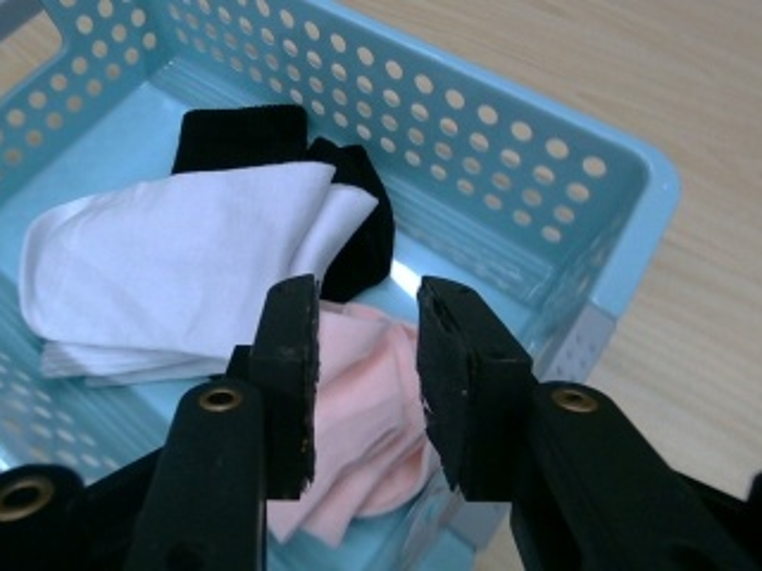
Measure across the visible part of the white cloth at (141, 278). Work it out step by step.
True span ≈ 14.6 cm
Edge pixels: (19, 291), (332, 260)
Apparent span = √((332 − 19)² + (291 − 260)²) = 315 px
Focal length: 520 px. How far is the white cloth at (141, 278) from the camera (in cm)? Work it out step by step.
Distance = focal length × true span ÷ apparent span = 520 × 14.6 ÷ 315 = 24.1 cm
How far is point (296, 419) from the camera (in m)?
0.08
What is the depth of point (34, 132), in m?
0.28
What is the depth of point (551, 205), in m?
0.22
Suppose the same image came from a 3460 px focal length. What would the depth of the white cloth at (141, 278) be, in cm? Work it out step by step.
Distance = focal length × true span ÷ apparent span = 3460 × 14.6 ÷ 315 = 160.4 cm
